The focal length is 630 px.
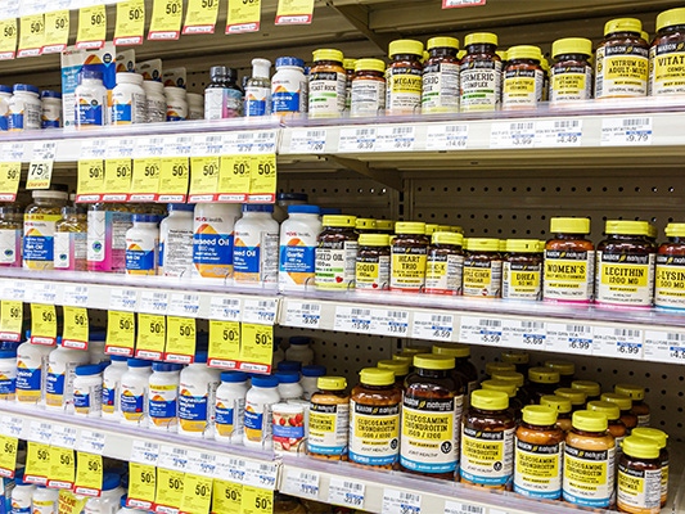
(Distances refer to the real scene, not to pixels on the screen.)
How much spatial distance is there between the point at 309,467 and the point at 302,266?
417 millimetres

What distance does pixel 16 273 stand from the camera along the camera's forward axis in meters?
1.75

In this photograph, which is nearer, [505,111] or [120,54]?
[505,111]

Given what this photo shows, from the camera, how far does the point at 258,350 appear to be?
1406 millimetres

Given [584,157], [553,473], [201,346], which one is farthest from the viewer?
[201,346]

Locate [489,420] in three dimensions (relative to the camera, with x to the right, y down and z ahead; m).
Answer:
(0.27, 0.30, 1.16)

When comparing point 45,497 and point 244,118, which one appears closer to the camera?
point 244,118

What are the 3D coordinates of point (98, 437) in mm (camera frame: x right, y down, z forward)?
(-594, 441, 1594)

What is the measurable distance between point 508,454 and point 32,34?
1.55 m

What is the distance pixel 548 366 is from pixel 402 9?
0.94 meters

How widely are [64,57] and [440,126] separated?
112 centimetres

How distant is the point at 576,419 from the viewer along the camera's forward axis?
1.09 m

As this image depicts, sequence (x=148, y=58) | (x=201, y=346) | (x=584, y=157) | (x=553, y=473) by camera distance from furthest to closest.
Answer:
(x=148, y=58) → (x=201, y=346) → (x=584, y=157) → (x=553, y=473)

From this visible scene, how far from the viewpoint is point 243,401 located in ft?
4.84

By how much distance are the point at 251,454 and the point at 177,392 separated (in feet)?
0.94

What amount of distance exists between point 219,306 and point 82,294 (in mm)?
409

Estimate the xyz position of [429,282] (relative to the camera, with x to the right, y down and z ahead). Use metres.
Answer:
(0.18, 0.05, 1.27)

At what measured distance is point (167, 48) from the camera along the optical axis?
79.6 inches

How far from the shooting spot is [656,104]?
3.33 feet

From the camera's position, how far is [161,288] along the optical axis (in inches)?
58.9

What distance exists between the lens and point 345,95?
1349 millimetres

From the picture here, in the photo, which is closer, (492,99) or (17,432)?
(492,99)

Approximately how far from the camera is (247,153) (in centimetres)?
137
